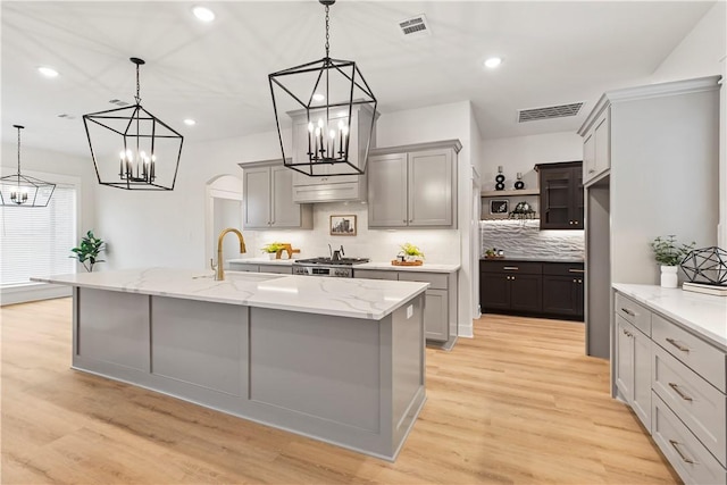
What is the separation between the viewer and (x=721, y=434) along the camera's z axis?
54.1 inches

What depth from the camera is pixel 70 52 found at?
124 inches

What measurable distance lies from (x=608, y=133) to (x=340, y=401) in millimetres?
2768

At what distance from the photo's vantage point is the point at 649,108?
2.49m

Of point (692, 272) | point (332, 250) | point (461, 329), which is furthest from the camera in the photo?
point (332, 250)

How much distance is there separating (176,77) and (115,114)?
1.77 meters

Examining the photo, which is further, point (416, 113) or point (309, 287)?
point (416, 113)

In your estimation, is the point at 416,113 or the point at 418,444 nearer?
the point at 418,444

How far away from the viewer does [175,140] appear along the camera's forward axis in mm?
6246

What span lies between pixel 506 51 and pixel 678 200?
72.7 inches

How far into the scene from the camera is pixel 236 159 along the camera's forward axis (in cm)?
594

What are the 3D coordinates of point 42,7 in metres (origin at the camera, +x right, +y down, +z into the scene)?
(-2.34, -1.72, 2.52)

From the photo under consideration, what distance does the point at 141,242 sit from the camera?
273 inches

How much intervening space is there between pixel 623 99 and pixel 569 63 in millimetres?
1052

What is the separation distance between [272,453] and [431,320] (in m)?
2.28

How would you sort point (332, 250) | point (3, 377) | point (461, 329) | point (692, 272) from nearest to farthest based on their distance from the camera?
point (692, 272)
point (3, 377)
point (461, 329)
point (332, 250)

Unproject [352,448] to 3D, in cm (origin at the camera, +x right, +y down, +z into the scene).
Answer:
(-6, 123, 206)

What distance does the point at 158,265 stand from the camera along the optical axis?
21.9ft

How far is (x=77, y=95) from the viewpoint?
414 cm

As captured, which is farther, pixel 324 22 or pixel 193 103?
pixel 193 103

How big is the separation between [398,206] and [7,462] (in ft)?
12.5

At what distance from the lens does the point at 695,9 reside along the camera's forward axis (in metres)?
2.54

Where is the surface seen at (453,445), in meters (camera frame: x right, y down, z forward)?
(0.55, 1.24, 2.11)
